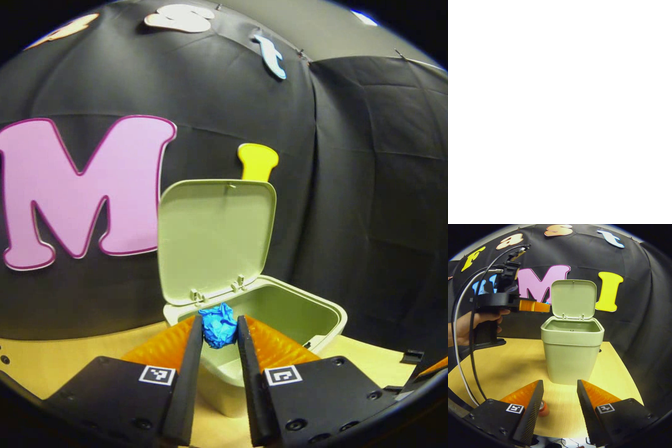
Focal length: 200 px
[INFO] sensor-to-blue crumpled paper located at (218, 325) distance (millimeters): 124
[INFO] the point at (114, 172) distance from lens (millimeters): 310
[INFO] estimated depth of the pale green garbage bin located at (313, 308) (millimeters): 260
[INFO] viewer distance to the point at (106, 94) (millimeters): 247
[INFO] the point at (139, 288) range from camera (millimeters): 406
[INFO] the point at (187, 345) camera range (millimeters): 90
